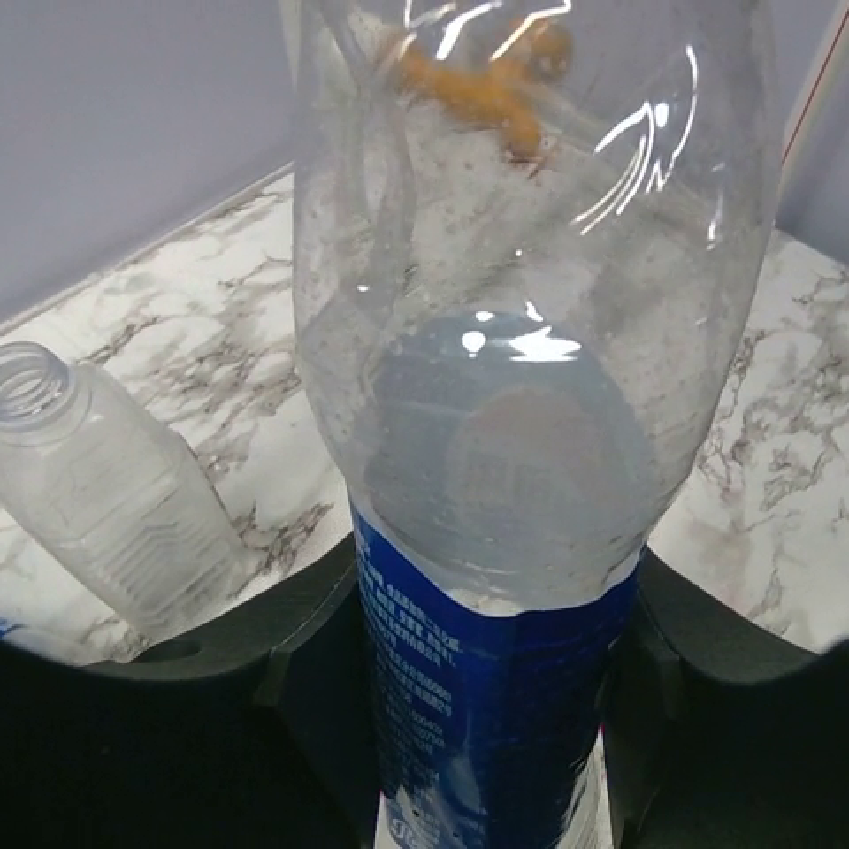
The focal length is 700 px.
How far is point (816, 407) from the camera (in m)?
0.632
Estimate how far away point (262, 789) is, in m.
0.061
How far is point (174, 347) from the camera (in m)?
0.596
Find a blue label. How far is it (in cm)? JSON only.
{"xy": [485, 699], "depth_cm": 6.3}
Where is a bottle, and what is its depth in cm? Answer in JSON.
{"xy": [92, 476], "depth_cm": 33.0}
